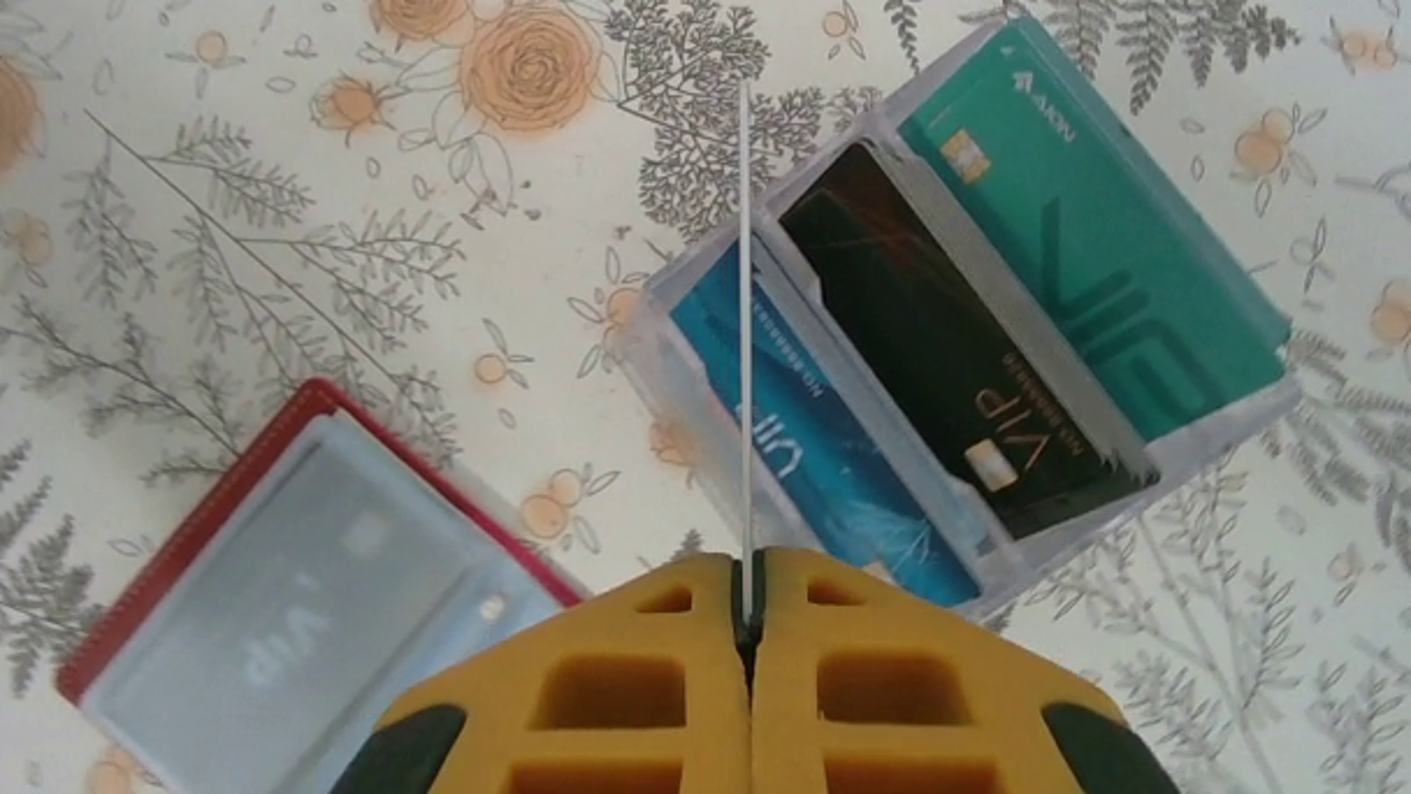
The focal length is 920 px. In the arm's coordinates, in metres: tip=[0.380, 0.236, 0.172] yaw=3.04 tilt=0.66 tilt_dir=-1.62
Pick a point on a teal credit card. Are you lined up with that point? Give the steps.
Teal credit card: pixel (1147, 293)
Where the gripper would land, going straight down: (771, 515)
Gap right in the picture: about 0.080 m
Gap up in the picture: about 0.047 m
Picture right, in the arm's axes = (cos(yaw), sin(yaw)) = (cos(3.04), sin(3.04)) = (-0.995, 0.101)
Picture up, in the arm's axes = (-sin(yaw), cos(yaw)) = (-0.101, -0.995)
Move = gap right * picture right + gap up * picture up = 0.080 * (-0.995, 0.101) + 0.047 * (-0.101, -0.995) = (-0.084, -0.039) m
New position = tip + move = (0.380, 0.236) + (-0.084, -0.039) = (0.296, 0.197) m
Length of the move = sqrt((-0.084)^2 + (-0.039)^2) = 0.093 m
Lined up (within 0.02 m)? 0.093 >= 0.02, so no
